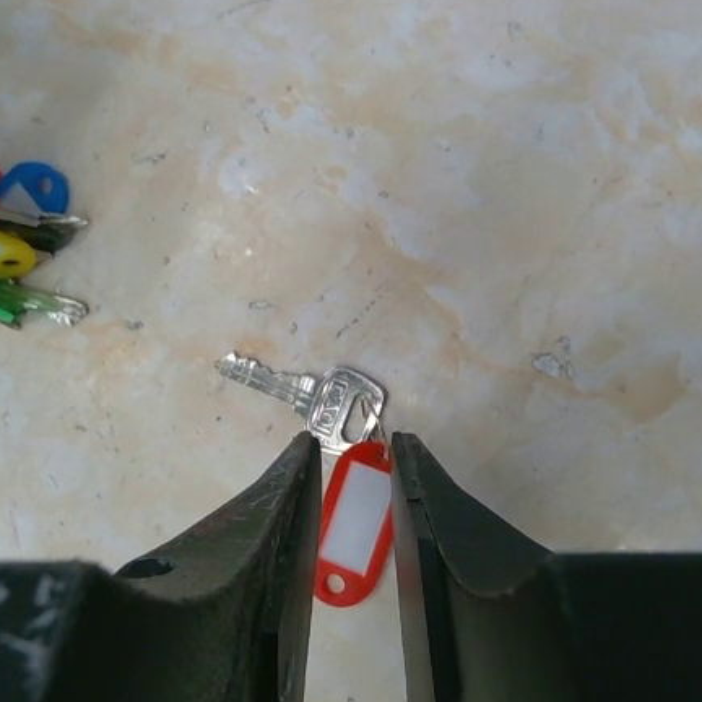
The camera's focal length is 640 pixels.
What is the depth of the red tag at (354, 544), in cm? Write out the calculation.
Physical span: about 4.7 cm
Endpoints: (349, 604), (365, 442)
Apparent span = sqrt((365 - 349)^2 + (604 - 442)^2) = 163 px
Depth = focal length * physical span / apparent span = 640 * 4.7 / 163 = 18.5 cm
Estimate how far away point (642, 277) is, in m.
0.170
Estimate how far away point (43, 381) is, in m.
0.208
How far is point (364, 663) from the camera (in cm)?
18.0
